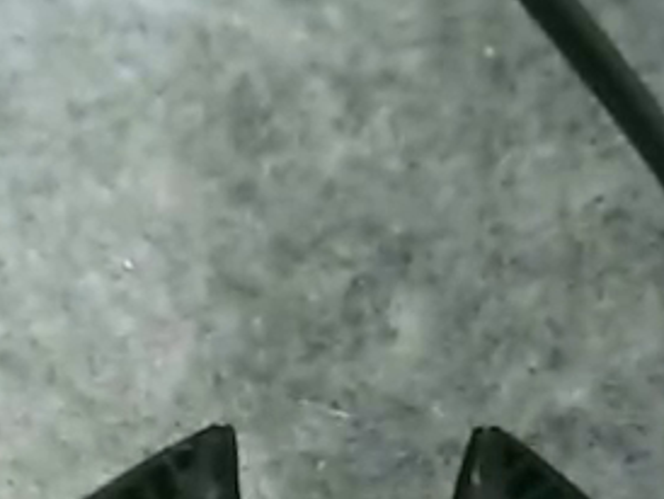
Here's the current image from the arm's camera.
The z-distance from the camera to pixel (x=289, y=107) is 0.118 metres.
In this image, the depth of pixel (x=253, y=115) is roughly 0.119 metres.
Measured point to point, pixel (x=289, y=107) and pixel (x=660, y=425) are 0.057 metres apart.
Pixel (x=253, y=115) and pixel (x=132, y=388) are 0.036 metres apart.
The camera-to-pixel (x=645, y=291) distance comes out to 0.124 metres.
